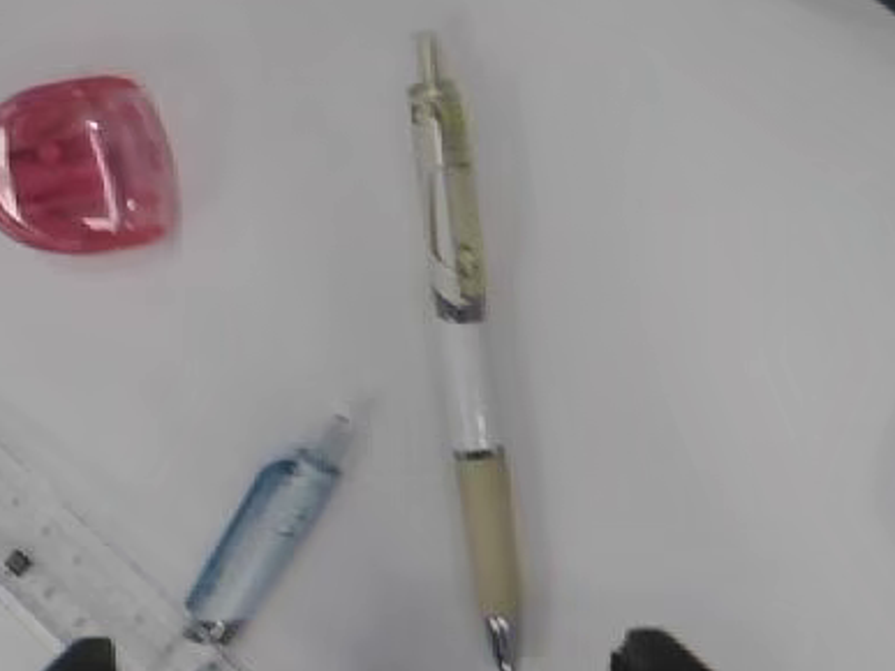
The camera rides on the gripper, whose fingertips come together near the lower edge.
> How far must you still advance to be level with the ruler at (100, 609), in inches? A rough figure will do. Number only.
5
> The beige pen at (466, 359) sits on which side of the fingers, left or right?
right
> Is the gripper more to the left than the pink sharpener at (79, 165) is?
Nope.
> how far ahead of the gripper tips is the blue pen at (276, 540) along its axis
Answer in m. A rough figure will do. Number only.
0.13
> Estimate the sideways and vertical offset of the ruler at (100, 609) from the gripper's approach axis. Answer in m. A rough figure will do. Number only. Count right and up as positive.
-0.06, -0.08
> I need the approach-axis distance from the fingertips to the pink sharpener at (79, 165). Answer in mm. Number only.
156
